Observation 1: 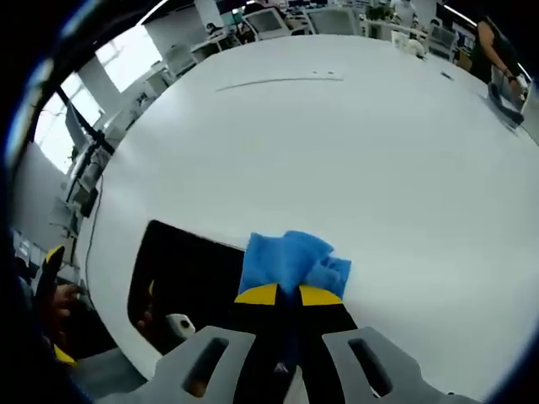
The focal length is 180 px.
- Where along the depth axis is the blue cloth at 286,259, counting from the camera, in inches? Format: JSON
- {"answer_in": 4.4}
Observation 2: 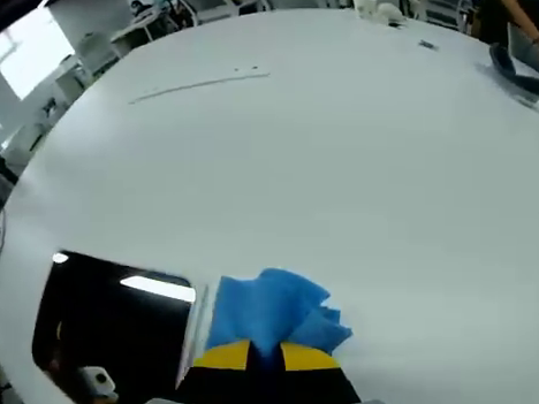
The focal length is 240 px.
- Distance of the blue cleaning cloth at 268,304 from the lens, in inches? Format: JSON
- {"answer_in": 4.3}
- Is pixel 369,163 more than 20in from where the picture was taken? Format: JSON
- {"answer": false}
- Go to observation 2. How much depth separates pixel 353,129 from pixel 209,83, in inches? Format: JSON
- {"answer_in": 4.9}
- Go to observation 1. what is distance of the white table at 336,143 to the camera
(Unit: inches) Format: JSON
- {"answer_in": 7.4}
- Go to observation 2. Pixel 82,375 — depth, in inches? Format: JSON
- {"answer_in": 5.2}
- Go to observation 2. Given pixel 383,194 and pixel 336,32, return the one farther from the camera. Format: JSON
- {"answer": "pixel 336,32"}
